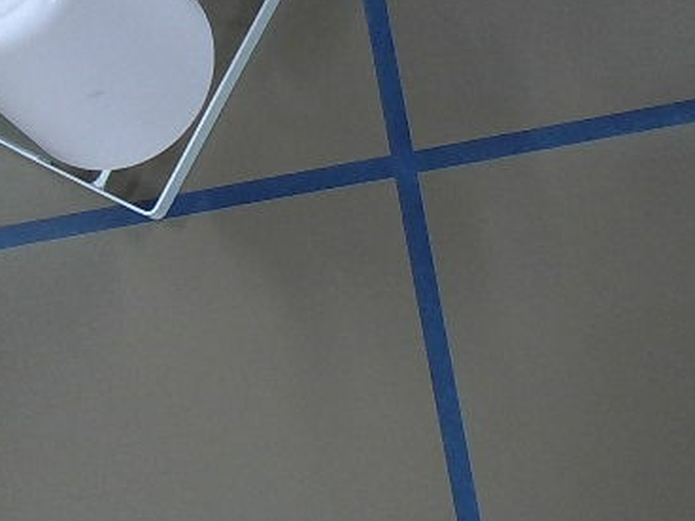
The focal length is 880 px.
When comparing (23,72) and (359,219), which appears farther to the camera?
(359,219)

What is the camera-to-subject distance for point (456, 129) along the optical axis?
0.389 meters

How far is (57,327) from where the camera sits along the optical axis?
0.390 metres

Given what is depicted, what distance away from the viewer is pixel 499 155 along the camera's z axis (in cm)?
38.6

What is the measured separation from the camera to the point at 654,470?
369 millimetres

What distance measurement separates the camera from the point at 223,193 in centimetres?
39.2

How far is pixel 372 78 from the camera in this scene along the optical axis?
39.3 cm

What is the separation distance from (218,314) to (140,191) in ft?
0.210

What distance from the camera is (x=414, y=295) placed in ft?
1.255

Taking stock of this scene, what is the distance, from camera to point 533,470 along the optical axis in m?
0.372

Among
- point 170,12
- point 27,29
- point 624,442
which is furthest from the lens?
point 624,442

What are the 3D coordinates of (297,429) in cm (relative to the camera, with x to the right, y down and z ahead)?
(-2.2, 7.3, 37.9)

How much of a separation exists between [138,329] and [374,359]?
10.5 cm

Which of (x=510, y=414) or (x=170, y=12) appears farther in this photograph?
(x=510, y=414)

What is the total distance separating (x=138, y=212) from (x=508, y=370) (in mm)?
177

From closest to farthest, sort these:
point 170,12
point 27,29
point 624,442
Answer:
1. point 27,29
2. point 170,12
3. point 624,442

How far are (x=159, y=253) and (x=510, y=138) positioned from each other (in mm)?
163

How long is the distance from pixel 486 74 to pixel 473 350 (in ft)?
0.399

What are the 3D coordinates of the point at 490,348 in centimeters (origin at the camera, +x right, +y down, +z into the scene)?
(6.2, 3.8, 37.8)

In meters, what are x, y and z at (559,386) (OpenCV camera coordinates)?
(0.092, 0.054, 0.375)

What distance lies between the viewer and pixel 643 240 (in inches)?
14.91

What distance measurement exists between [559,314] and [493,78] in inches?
4.25

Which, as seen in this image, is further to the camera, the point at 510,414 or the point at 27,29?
the point at 510,414
